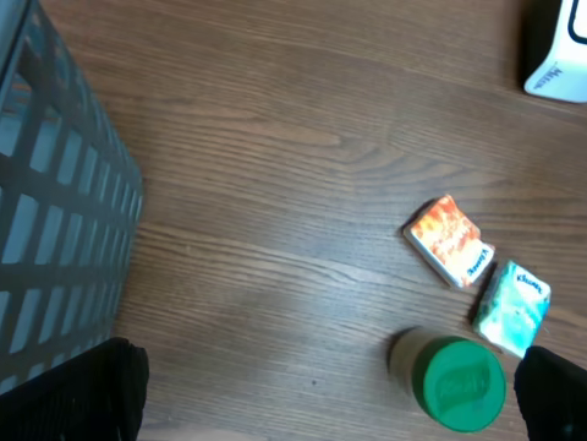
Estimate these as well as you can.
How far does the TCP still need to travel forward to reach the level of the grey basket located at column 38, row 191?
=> 7.6 centimeters
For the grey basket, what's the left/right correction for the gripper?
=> Left 11.5 centimeters
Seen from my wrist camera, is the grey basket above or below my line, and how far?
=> Up 1.4 centimeters
